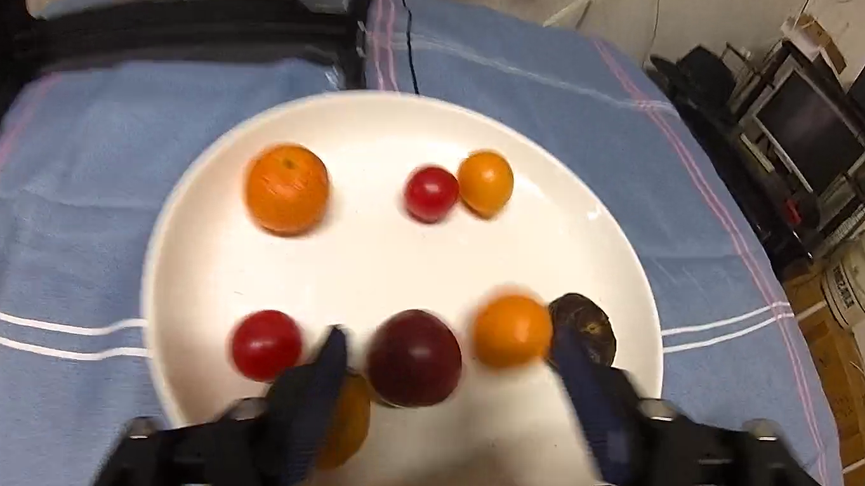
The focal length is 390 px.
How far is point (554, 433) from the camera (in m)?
0.168
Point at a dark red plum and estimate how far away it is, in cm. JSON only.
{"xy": [415, 358], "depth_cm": 13.4}
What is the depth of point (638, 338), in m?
0.196
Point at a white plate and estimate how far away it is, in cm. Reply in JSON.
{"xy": [191, 224], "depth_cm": 14.8}
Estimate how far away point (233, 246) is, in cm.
16.7
